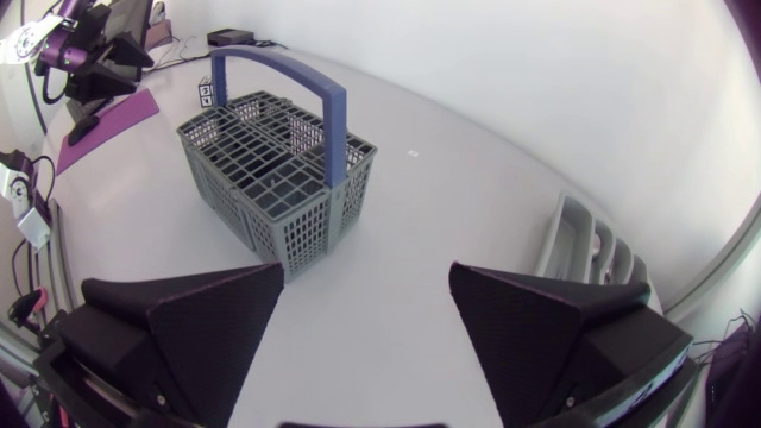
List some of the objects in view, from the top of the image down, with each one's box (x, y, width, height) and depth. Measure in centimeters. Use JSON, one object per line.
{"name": "black box", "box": [207, 29, 47, 17], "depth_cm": 84.8}
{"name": "black and white cube", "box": [199, 76, 15, 31], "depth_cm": 49.8}

